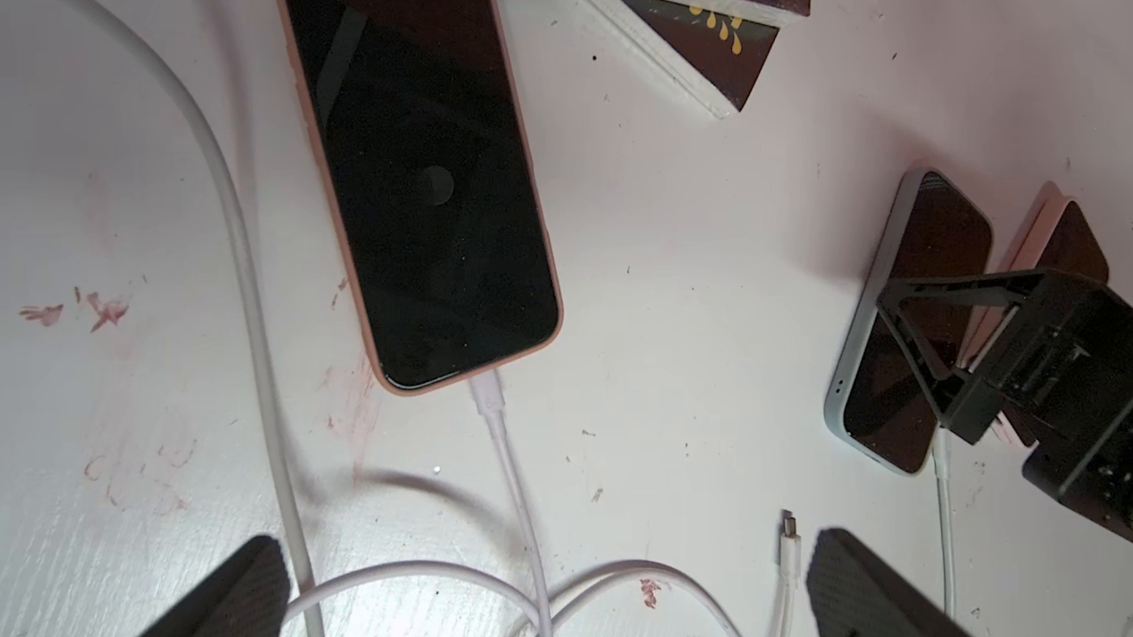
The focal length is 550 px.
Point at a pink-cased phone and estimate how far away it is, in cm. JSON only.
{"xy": [416, 161], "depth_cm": 19.3}
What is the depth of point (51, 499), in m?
0.159
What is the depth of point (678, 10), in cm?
23.2
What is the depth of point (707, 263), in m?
0.253
